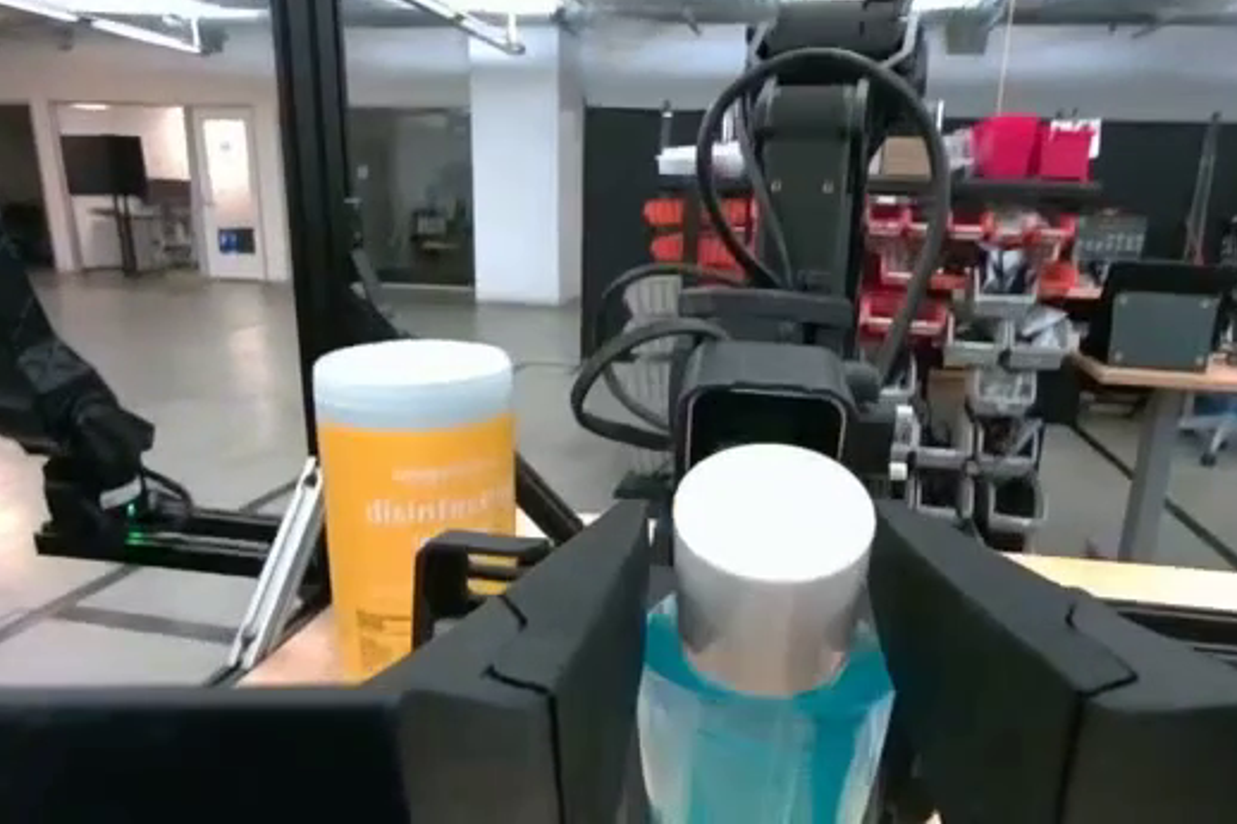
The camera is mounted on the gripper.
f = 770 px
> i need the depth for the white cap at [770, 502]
88 millimetres.
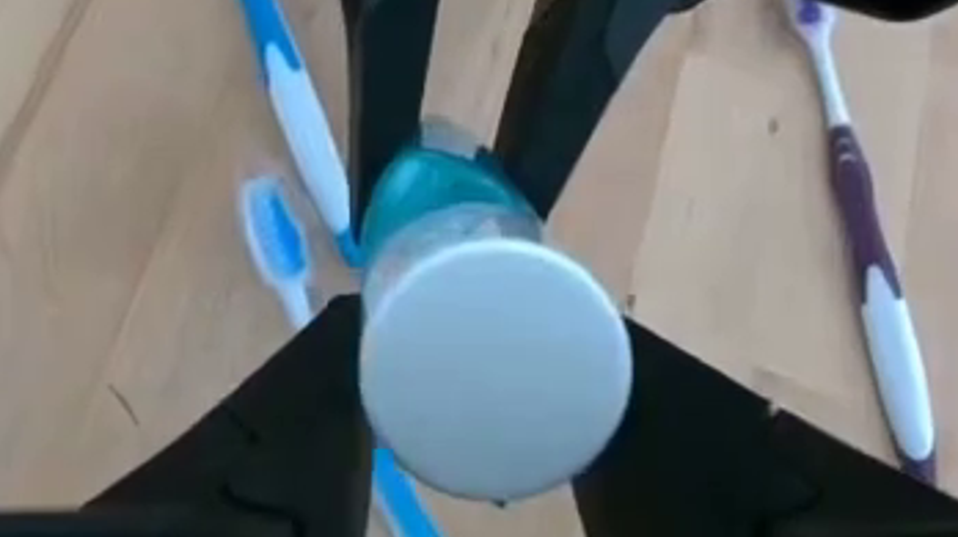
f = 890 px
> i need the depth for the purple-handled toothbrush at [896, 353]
284 millimetres.
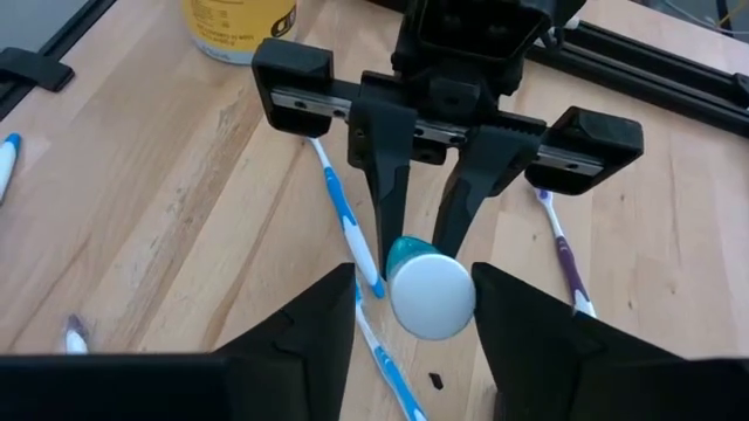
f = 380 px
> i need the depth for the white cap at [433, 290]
98 millimetres.
